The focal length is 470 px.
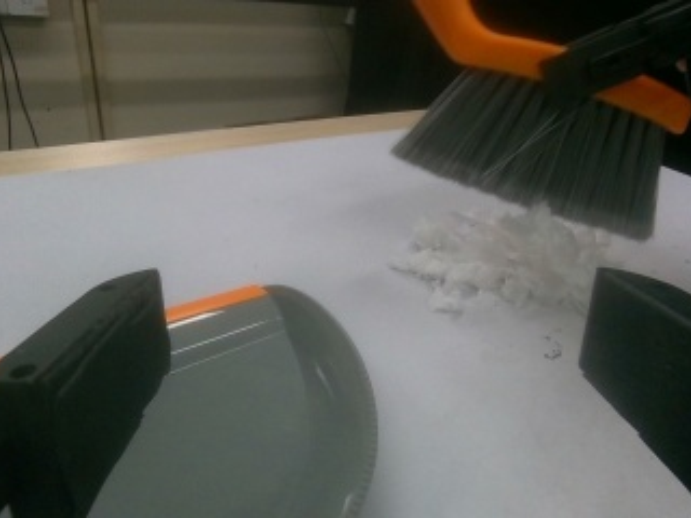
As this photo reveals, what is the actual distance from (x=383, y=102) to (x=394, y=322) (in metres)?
1.49

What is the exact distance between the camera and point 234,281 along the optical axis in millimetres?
265

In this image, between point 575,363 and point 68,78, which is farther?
point 68,78

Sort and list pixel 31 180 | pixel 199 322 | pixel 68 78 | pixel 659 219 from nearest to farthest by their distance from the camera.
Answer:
pixel 199 322
pixel 31 180
pixel 659 219
pixel 68 78

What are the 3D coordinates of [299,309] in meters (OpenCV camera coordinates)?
(-0.023, 0.025, 0.233)

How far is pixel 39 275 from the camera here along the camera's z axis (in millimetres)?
244

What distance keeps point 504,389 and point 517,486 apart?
51 mm

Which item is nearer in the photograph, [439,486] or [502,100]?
[439,486]

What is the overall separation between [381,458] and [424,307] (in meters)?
0.10

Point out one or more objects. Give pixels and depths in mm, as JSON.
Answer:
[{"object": "bristles", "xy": [538, 152], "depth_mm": 232}]

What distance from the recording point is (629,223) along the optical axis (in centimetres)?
23.0

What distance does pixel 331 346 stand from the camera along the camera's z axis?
21.9cm

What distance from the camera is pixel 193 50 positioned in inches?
56.76

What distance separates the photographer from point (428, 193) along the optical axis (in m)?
0.40

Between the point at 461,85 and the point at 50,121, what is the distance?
135.6 centimetres

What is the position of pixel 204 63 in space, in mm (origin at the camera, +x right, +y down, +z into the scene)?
(-454, -627, 1482)

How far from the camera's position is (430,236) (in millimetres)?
336

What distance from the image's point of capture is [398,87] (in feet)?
5.18
